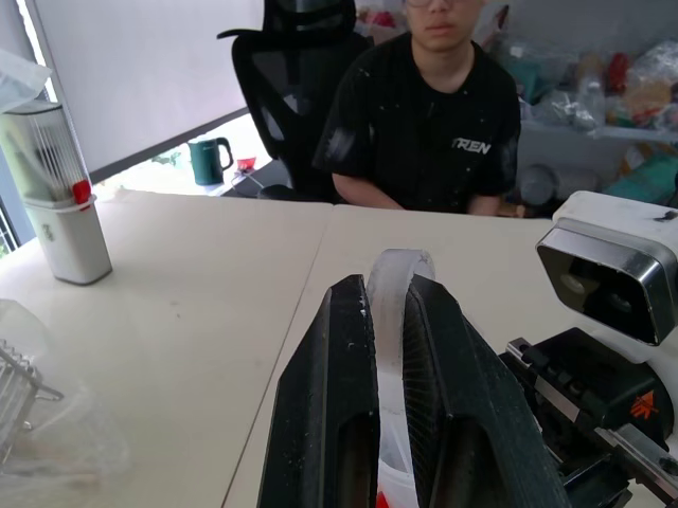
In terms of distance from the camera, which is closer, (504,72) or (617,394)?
(617,394)

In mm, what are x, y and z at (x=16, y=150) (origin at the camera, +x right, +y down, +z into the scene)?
(-311, -102, 396)

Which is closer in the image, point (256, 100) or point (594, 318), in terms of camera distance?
point (594, 318)

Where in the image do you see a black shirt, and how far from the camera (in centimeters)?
(424, 118), 89.7 centimeters

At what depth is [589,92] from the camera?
1.309 metres

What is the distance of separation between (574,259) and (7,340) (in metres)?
0.323

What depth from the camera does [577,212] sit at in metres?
0.150

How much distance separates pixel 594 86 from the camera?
4.295 feet

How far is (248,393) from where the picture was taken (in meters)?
0.343

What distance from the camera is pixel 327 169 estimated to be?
953mm

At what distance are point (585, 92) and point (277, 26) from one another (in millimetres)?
971

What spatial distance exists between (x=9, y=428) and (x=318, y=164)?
78.0cm

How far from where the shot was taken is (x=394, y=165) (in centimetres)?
94.8

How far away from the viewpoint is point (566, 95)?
4.336 ft

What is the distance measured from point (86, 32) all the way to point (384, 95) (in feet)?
2.101

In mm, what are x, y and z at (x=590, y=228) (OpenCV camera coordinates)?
(87, -10, 143)

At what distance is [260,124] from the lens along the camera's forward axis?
108.9 cm

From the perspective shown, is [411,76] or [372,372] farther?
[411,76]
